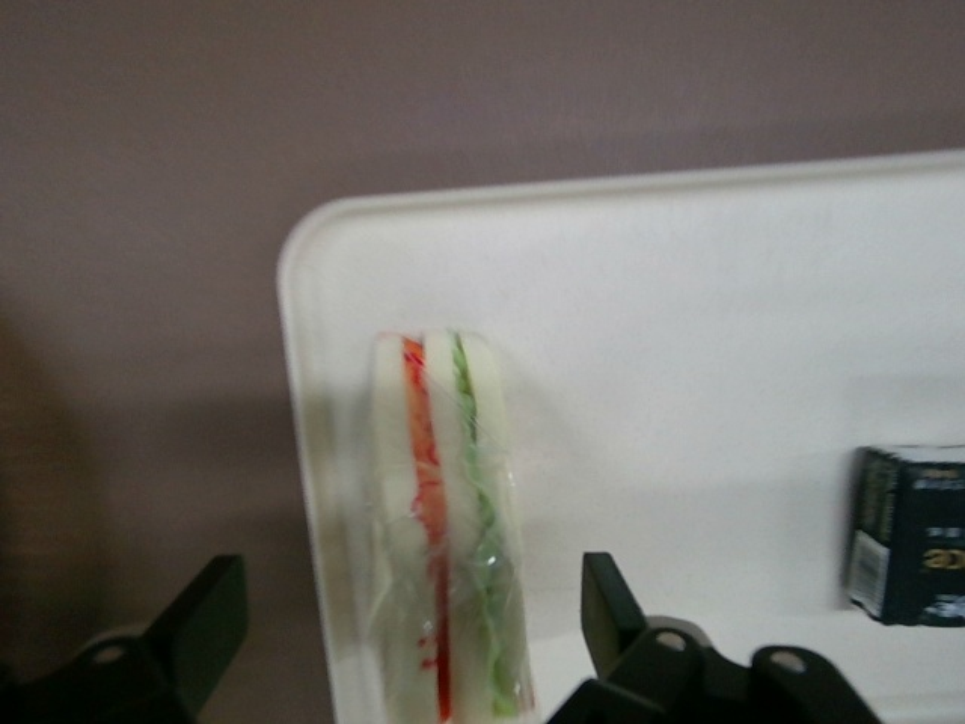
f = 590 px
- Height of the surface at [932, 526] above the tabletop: 2.3 cm.
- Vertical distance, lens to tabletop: 25.2 cm.
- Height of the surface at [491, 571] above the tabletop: 7.1 cm.
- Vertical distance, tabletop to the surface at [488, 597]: 7.7 cm.
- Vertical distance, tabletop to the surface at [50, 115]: 0.0 cm.
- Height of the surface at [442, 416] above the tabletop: 2.8 cm.
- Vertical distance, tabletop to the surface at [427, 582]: 7.4 cm.
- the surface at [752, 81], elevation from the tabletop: 0.0 cm.
